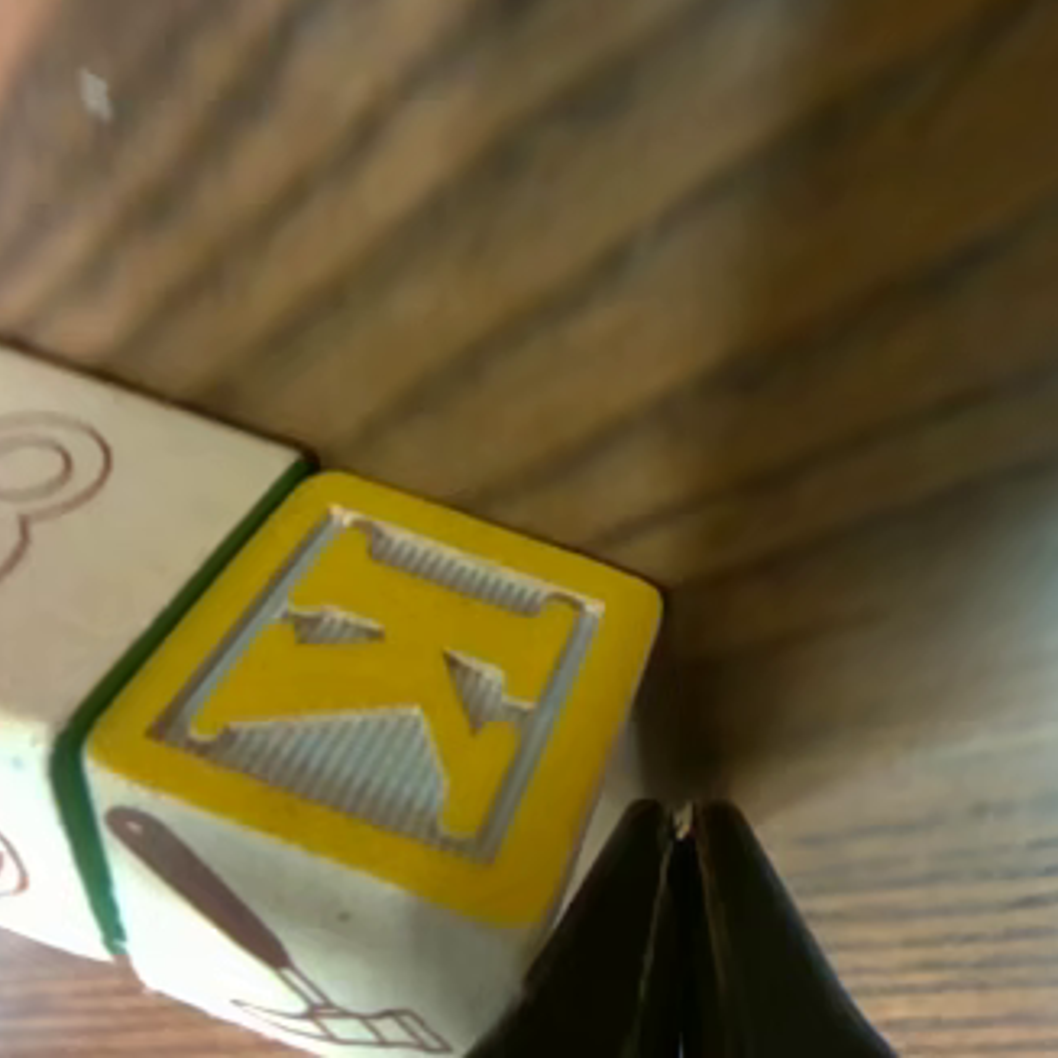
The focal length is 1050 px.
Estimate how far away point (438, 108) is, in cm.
6.4
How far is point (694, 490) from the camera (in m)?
0.077
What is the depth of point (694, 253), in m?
0.065
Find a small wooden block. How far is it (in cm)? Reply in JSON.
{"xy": [347, 749], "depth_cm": 6.7}
